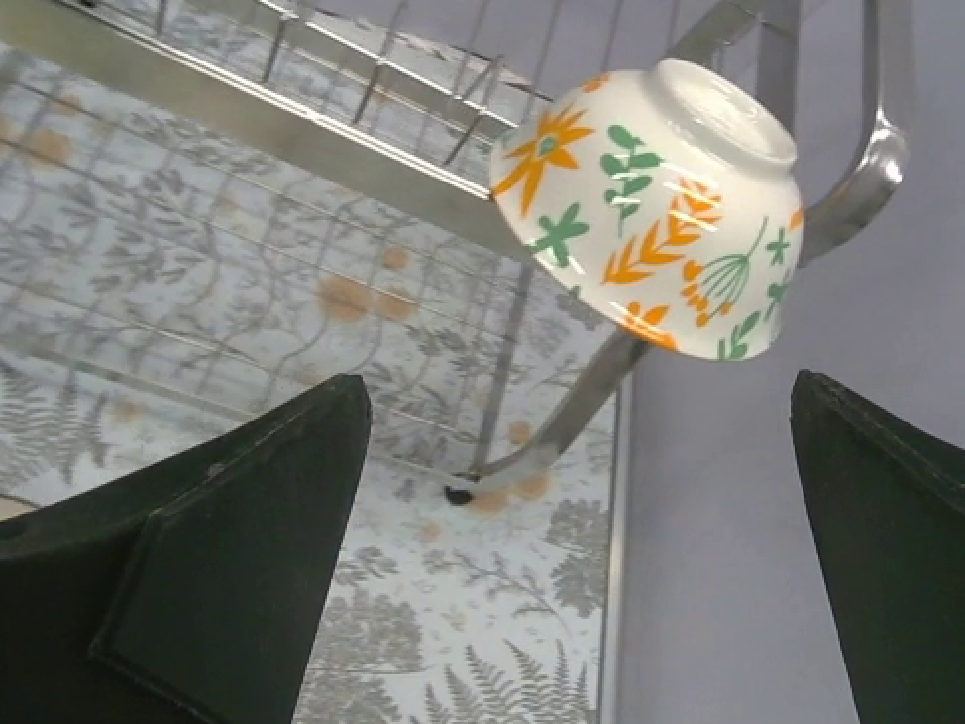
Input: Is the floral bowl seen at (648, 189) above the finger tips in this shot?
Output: yes
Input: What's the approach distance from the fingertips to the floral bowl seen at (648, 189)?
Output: 0.09 m
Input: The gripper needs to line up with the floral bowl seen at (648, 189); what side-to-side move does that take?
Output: 0.02 m right
